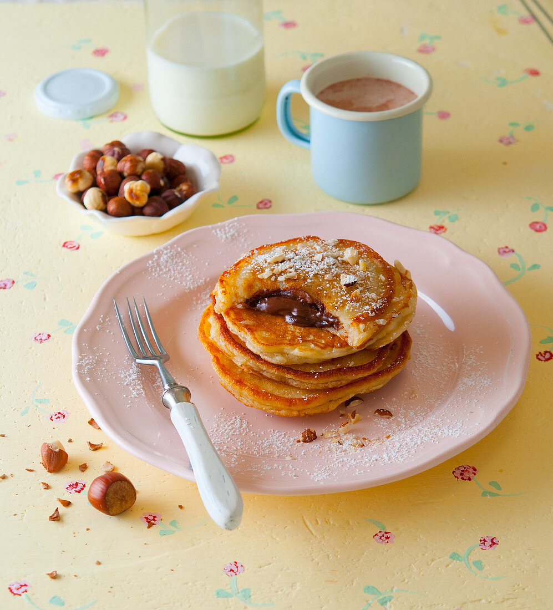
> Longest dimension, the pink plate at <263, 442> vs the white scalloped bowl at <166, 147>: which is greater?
The pink plate.
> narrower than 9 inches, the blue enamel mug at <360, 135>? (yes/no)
Yes.
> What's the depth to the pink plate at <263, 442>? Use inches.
Approximately 19.9 inches.
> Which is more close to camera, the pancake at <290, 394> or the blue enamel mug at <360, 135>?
The pancake.
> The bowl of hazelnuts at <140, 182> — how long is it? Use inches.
Approximately 3.9 inches.
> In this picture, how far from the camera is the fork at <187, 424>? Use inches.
Approximately 19.1 inches.
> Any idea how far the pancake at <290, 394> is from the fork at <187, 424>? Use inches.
Approximately 2.2 inches.
